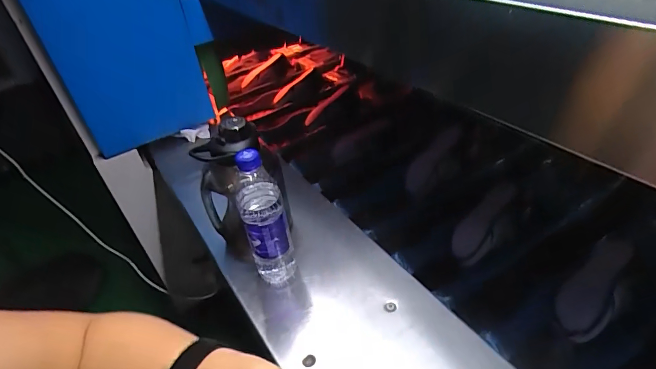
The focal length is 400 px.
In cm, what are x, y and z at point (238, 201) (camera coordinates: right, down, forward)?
(-12.9, 2.5, 57.8)

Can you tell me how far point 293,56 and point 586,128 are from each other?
115.7cm

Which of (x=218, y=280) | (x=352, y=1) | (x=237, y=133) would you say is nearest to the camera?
(x=352, y=1)

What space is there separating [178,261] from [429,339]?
3.191 ft

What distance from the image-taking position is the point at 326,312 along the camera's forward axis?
0.601 m

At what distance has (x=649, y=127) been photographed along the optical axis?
2.082 feet

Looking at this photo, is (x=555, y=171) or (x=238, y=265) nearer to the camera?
(x=238, y=265)

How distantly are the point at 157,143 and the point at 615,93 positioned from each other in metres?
1.032

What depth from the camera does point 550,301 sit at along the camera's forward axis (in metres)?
0.620

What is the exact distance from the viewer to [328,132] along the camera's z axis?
1.132 metres

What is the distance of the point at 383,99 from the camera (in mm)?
983

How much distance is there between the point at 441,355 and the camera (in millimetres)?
521

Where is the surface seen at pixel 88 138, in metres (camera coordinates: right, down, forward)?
(-0.625, -0.120, 1.043)

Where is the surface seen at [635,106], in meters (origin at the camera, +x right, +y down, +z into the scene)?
(0.475, -0.120, 0.621)

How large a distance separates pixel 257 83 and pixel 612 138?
1.101m

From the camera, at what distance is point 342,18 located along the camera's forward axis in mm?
531

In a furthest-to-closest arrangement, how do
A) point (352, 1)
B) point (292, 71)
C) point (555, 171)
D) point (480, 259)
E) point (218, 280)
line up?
point (292, 71)
point (218, 280)
point (555, 171)
point (480, 259)
point (352, 1)

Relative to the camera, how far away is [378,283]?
0.613 metres

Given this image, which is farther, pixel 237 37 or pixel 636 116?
pixel 237 37

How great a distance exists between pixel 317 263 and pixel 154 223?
747mm

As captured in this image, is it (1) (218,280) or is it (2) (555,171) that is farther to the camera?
(1) (218,280)

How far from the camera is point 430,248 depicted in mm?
724

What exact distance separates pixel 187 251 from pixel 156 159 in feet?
1.018
